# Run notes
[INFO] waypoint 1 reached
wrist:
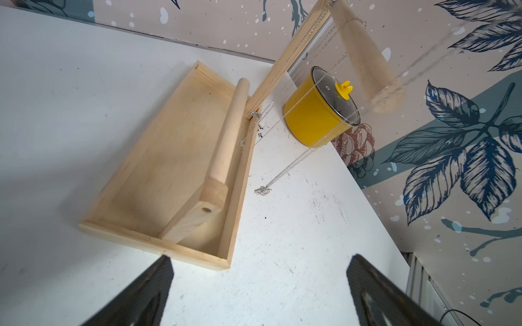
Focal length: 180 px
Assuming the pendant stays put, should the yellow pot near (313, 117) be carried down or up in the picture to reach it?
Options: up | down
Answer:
down
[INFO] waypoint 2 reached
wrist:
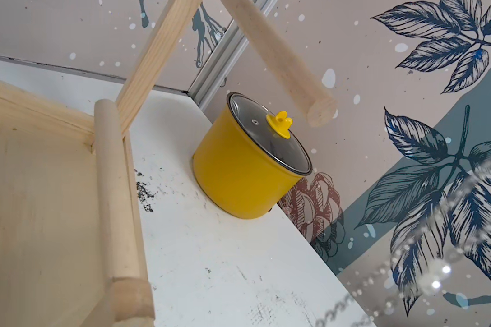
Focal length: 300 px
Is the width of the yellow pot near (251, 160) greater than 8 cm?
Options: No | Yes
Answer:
Yes
